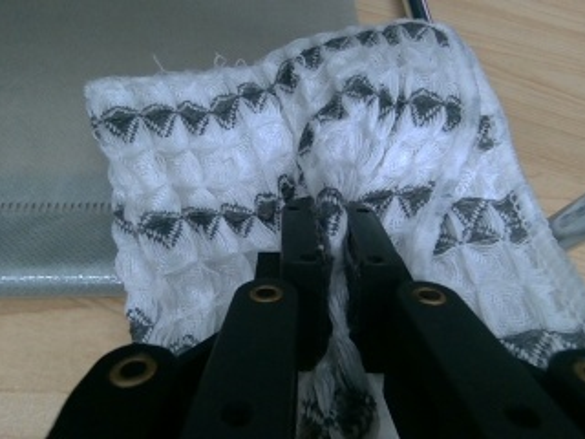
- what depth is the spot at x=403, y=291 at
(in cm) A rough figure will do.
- 7cm
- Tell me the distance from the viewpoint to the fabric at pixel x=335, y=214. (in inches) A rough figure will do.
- 4in
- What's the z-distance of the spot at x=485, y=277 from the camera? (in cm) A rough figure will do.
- 10cm
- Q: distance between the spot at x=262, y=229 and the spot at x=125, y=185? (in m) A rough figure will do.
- 0.04m
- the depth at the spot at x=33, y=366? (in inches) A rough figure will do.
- 4in
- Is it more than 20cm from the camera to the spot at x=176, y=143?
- no
